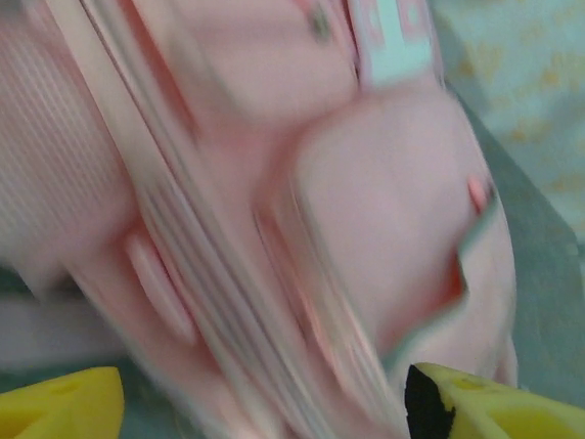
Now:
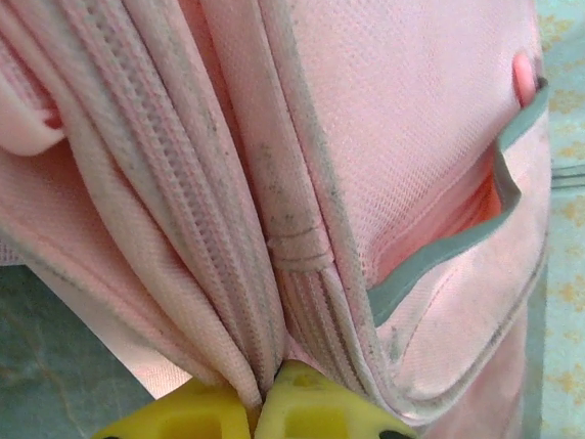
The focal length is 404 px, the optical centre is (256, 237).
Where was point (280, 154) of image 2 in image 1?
[303, 256]
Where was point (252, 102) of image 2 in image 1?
[287, 232]
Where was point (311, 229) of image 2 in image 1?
[321, 294]
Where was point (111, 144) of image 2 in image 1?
[226, 257]
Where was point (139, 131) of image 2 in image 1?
[238, 251]
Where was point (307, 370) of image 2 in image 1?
moved
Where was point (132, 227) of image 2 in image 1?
[233, 295]
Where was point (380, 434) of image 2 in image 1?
on the gripper
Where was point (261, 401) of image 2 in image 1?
on the gripper
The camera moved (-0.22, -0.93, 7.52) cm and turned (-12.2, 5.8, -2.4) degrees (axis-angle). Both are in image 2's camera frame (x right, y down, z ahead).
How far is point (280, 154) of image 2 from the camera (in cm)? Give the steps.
Match in image 1: (303, 256)
Lens distortion: small
Without the rotation = (303, 256) rotated by (12.2, -5.8, 2.4) degrees = (263, 171)
Disparity in x = 263 - 280 = -17 px
Pixels from centre = 263 - 256 = 7 px
Depth = (focal length · move right - pixels from centre · move ahead) / disparity = (404 · (-0.22) - 7 · 7.52) / (-17) = (-88.88 - 52.64) / (-17) = -141.52 / (-17) = 8.3 cm
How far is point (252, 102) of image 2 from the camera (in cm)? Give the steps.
Match in image 1: (287, 232)
Lens distortion: small
Without the rotation = (287, 232) rotated by (12.2, -5.8, 2.4) degrees = (248, 145)
Disparity in y = 145 - 102 = 43 px
Pixels from centre = 145 - 237 = -92 px
Depth = (focal length · move down - pixels from centre · move ahead) / disparity = (404 · (-0.93) - (-92) · 7.52) / 43 = (-375.72 - (-691.84)) / 43 = 316.12 / 43 = 7.4 cm
